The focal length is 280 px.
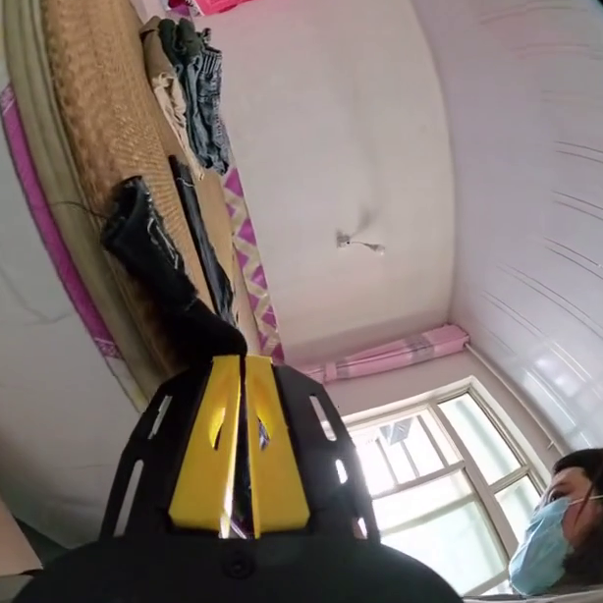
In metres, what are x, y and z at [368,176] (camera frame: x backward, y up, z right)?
(-2.306, 1.094, 0.609)

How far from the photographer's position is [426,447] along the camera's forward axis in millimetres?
2119

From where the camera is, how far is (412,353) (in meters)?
2.743

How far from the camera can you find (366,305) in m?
2.812

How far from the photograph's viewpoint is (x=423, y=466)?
6.381 ft

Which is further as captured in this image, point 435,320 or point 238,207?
point 435,320

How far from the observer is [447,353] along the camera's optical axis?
2839mm

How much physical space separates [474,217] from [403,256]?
0.807m

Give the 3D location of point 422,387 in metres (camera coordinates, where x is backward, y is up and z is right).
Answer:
(-2.526, -0.792, 1.224)

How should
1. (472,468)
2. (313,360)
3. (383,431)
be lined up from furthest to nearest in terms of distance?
(313,360), (383,431), (472,468)

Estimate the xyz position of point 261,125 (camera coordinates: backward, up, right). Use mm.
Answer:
(-1977, 1416, -253)

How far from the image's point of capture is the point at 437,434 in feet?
7.224

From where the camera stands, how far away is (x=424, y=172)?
7.759 ft

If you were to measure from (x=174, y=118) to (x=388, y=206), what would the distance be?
7.370 ft

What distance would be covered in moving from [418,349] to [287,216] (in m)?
1.844

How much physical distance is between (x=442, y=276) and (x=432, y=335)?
0.645 metres

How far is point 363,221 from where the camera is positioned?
246.8 centimetres

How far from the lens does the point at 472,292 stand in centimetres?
262.7

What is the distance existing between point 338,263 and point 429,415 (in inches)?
66.38

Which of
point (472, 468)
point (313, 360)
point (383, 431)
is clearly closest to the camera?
point (472, 468)

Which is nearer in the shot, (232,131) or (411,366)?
(232,131)

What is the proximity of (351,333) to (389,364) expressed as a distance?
0.516 metres

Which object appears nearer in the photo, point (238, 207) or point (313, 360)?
point (238, 207)
